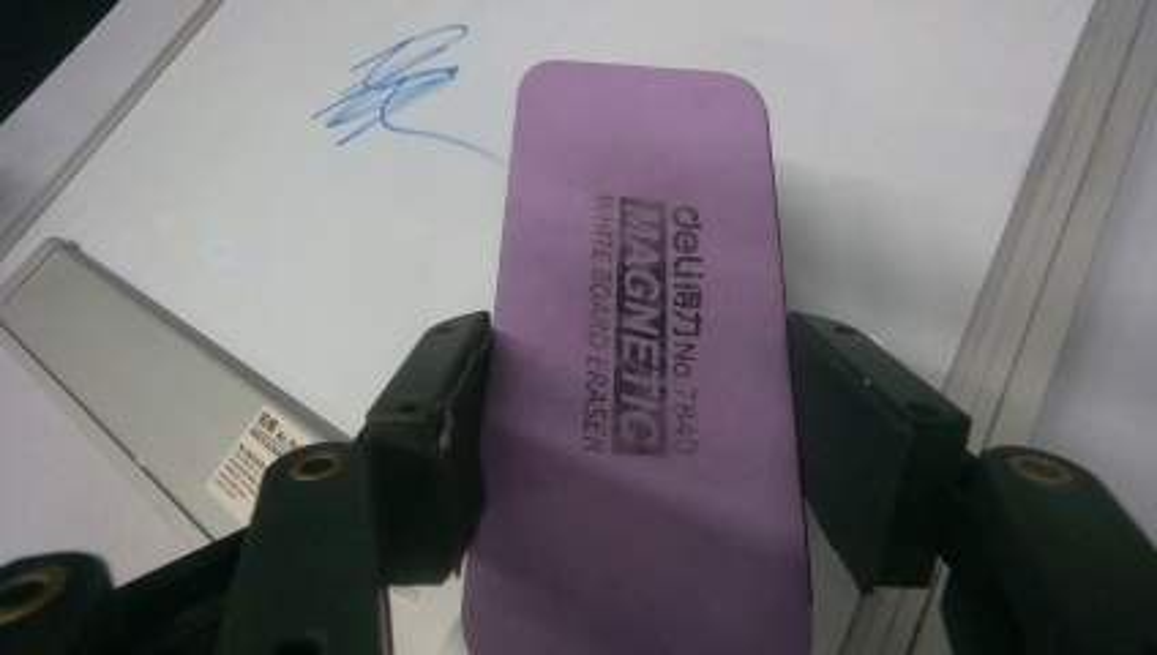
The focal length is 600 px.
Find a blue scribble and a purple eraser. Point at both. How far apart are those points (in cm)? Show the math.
Blue scribble: at (399, 83), depth ≈ 25.4 cm
Purple eraser: at (639, 552), depth ≈ 8.0 cm
Gap in the image plane ≈ 16.0 cm
Depth gap = 25.4 - 8.0 = 17.4 cm
Total distance = √(gap in the image plane² + depth gap²) = √(16.0² + 17.4²) = 23.6 cm
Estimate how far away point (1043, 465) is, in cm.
6.4
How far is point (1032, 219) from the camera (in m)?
0.139
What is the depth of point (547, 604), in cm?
7.9
